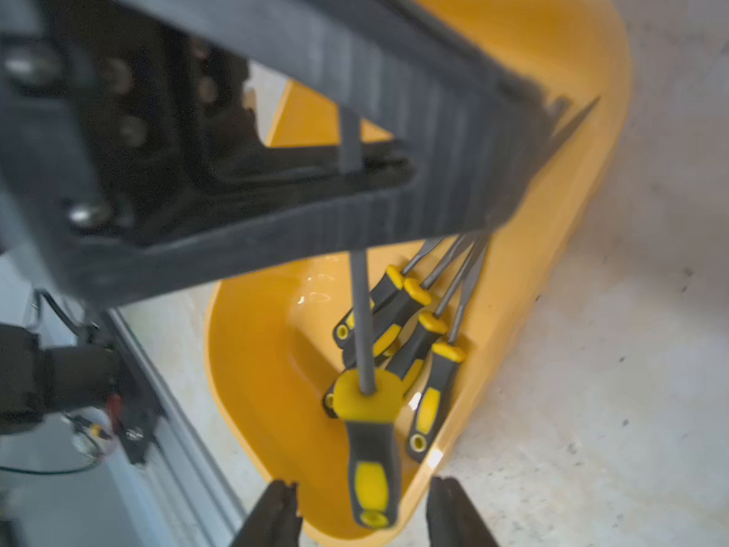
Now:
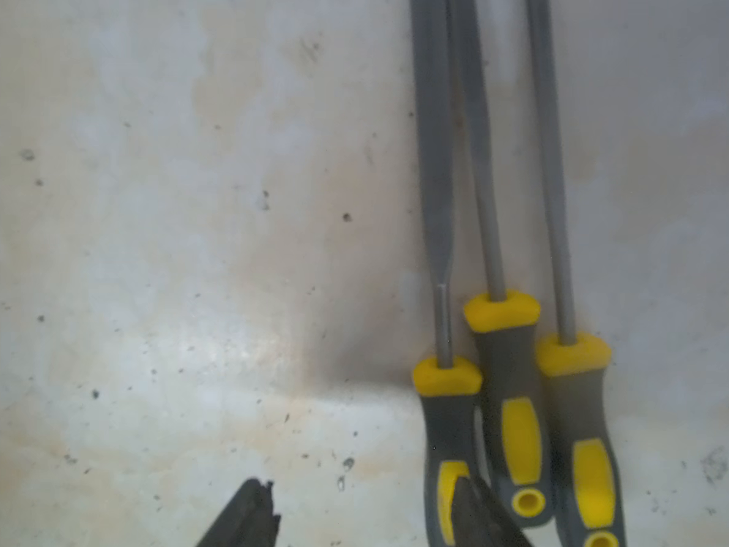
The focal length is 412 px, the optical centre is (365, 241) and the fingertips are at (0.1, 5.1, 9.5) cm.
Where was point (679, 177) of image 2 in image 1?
out of view
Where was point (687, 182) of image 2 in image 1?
out of view
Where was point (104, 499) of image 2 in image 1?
[575, 489]
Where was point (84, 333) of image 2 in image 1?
[647, 383]
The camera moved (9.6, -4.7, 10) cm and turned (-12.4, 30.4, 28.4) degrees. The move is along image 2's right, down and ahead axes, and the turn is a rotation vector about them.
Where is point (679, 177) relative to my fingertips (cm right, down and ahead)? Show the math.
Same point in image 1: out of view, so can't triangulate
Depth ≈ 9.3 cm
Right of the camera = (x - centre x) * depth / focal length = (679 - 365) * 9.3 / 412 = 7.1 cm
Down from the camera = (y - centre y) * depth / focal length = (177 - 241) * 9.3 / 412 = -1.4 cm
From the fingertips = (right, down, depth) - fingertips = (7.1, -1.4, 9.3) - (0.1, 5.1, 9.5) = (7.0, -6.5, -0.2) cm
Would closing now pinch that exact spot? no
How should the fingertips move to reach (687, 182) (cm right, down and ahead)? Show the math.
Same point in image 1: out of view, so can't triangulate
Depth ≈ 9.3 cm
Right of the camera = (x - centre x) * depth / focal length = (687 - 365) * 9.3 / 412 = 7.3 cm
Down from the camera = (y - centre y) * depth / focal length = (182 - 241) * 9.3 / 412 = -1.3 cm
From the fingertips = (right, down, depth) - fingertips = (7.3, -1.3, 9.3) - (0.1, 5.1, 9.5) = (7.2, -6.4, -0.2) cm
Would closing now pinch that exact spot? no
